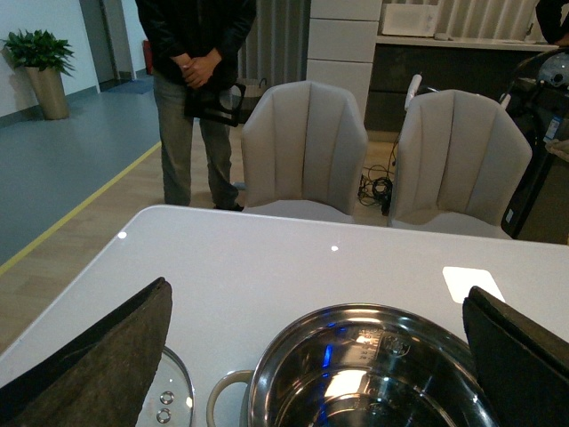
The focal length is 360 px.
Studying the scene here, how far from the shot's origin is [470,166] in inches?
53.45

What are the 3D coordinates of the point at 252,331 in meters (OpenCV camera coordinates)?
(-0.046, 0.170, 0.538)

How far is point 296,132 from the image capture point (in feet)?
4.658

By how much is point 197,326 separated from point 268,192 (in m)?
0.988

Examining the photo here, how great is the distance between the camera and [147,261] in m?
0.683

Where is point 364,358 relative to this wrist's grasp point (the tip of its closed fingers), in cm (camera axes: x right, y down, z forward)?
(8.0, 13.2, 28.8)

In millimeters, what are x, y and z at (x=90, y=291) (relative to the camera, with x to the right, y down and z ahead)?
(-333, 124, 607)

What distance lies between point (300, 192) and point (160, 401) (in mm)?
1168

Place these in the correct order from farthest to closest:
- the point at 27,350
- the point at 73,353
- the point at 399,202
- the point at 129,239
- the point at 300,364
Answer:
the point at 399,202 → the point at 129,239 → the point at 27,350 → the point at 300,364 → the point at 73,353

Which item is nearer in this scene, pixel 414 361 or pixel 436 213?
pixel 414 361

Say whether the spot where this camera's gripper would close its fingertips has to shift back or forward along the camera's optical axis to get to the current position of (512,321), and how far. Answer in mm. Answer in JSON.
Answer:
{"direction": "back", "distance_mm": 19}

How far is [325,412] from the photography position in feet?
1.253

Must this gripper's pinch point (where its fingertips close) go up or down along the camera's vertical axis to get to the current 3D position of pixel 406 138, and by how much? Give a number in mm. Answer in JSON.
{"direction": "up", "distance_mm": 313}

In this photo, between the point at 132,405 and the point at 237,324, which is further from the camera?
the point at 237,324

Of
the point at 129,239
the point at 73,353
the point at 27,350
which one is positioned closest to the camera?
the point at 73,353

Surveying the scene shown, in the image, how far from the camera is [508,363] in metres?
0.082

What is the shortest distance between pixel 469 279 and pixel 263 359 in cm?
48.9

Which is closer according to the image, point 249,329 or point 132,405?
point 132,405

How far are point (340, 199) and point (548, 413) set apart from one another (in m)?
1.375

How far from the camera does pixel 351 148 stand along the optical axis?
1.318m

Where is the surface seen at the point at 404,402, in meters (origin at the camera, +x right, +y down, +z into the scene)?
(0.132, 0.199, 0.382)

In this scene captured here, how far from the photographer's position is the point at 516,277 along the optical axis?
0.663m

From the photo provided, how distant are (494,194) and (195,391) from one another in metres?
1.320

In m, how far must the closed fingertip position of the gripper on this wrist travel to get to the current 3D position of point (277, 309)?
0.496

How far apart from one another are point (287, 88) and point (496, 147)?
81.1 cm

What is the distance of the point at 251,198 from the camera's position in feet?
4.790

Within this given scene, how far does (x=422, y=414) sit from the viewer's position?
1.221 ft
